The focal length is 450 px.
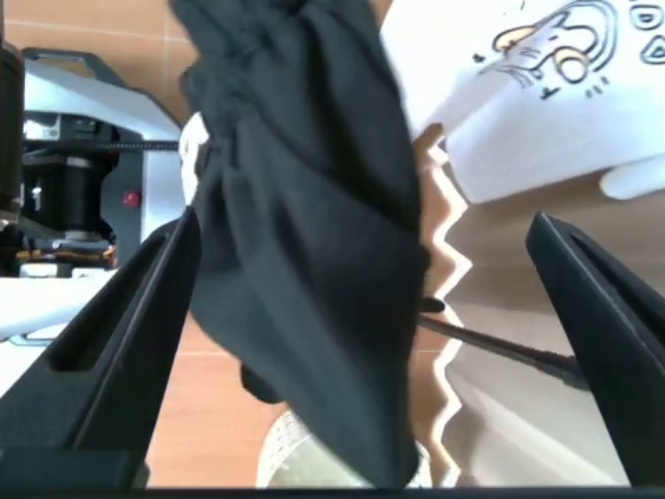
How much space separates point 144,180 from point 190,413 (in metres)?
0.62

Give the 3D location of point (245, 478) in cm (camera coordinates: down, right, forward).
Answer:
(60.6, -23.0, 116.8)

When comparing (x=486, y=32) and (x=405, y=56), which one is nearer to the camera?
(x=486, y=32)

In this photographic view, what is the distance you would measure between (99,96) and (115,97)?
0.096ft

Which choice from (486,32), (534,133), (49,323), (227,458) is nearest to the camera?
(486,32)

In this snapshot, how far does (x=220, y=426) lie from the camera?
3.776 ft

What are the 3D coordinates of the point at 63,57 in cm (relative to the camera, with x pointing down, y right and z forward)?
(-37.5, -52.7, 85.8)

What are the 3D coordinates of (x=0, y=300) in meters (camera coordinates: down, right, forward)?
(0.091, -0.598, 0.791)

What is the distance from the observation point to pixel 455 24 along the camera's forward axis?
0.57 m

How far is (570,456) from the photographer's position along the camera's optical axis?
752 mm

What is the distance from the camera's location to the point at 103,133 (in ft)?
2.80

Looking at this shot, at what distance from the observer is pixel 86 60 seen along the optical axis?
865 millimetres

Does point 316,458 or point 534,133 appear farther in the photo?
point 316,458

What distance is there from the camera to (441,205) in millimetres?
1240

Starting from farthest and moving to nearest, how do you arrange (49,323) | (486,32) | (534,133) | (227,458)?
(227,458) → (49,323) → (534,133) → (486,32)

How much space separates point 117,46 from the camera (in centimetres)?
107.8

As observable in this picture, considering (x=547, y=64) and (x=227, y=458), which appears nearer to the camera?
(x=547, y=64)

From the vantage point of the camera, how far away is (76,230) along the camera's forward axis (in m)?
0.87

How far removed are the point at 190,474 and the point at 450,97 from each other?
107.9cm

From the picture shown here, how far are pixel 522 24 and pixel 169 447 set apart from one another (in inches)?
45.91

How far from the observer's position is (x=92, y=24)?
106.4 centimetres

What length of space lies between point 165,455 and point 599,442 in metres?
0.97
